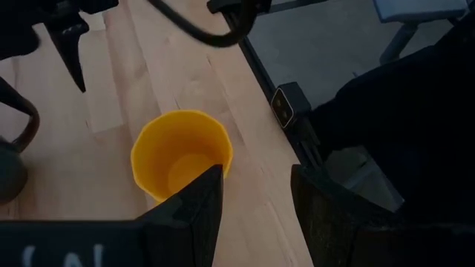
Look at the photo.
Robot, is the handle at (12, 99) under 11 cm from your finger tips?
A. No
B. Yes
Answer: A
